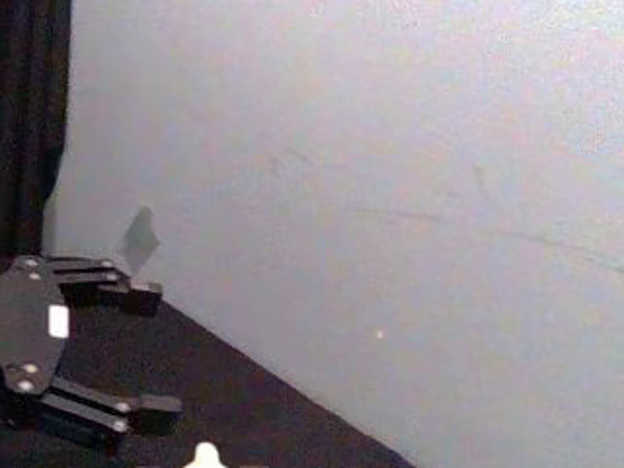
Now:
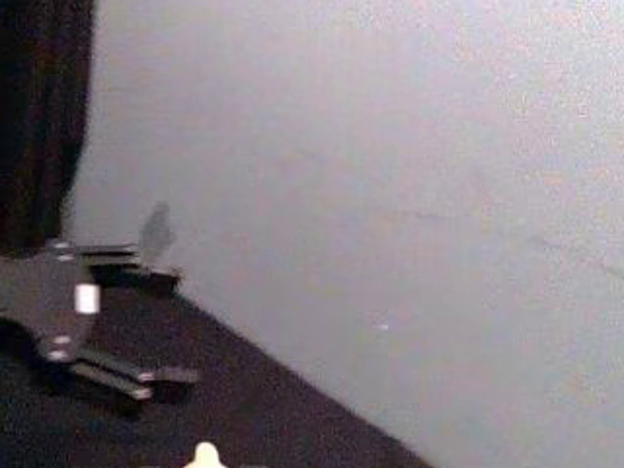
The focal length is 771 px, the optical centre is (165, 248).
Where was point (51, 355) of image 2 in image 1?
[19, 386]
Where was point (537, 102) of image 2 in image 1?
[537, 93]
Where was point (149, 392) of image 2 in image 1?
[127, 423]
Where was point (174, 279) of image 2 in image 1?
[156, 295]
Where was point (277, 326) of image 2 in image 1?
[268, 333]
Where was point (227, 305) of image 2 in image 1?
[215, 311]
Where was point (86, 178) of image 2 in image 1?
[67, 182]
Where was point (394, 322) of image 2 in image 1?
[391, 328]
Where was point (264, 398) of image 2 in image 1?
[256, 411]
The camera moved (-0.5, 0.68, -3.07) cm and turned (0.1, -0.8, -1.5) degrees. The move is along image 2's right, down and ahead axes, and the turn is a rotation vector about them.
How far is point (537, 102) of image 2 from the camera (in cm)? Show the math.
Match in image 1: (537, 93)
Lens distortion: small
Corrected for the turn = (537, 93) rotated by (-0.1, 0.8, 1.5) degrees = (554, 103)
Disparity in x = 554 - 537 = 17 px
Pixels from centre = 554 - 165 = 389 px
Depth = (focal length * move right - pixels from centre * move ahead) / disparity = (771 * (-0.5) - 389 * (-3.07)) / 17 = (-385.5 - (-1194.23)) / 17 = 808.73 / 17 = 47.6 cm
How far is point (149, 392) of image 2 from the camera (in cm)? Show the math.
Match in image 1: (127, 423)
Lens distortion: small
Corrected for the turn = (127, 423) rotated by (-0.1, 0.8, 1.5) degrees = (133, 423)
Disparity in y = 423 - 392 = 31 px
Pixels from centre = 423 - 248 = 175 px
Depth = (focal length * move down - pixels from centre * move ahead) / disparity = (771 * 0.68 - 175 * (-3.07)) / 31 = (524.28 - (-537.25)) / 31 = 1061.53 / 31 = 34.2 cm
